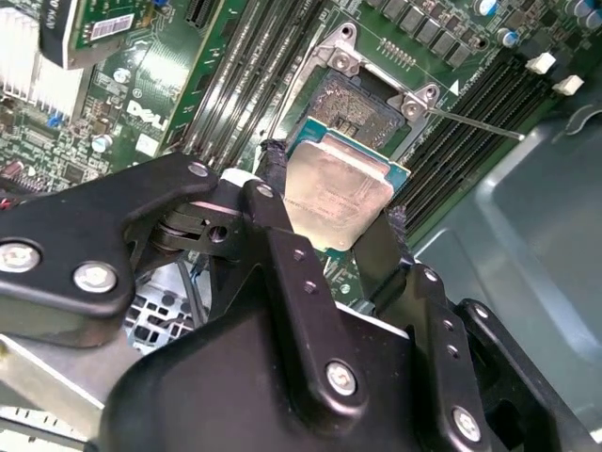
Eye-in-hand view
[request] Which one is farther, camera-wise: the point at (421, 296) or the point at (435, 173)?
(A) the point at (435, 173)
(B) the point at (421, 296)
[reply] A
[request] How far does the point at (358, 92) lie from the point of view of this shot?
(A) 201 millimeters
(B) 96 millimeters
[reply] A
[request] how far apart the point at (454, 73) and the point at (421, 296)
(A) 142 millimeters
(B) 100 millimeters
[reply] A
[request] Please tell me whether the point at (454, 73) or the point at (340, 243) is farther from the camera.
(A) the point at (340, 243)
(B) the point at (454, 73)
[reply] B
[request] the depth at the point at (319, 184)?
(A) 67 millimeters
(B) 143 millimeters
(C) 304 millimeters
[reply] B
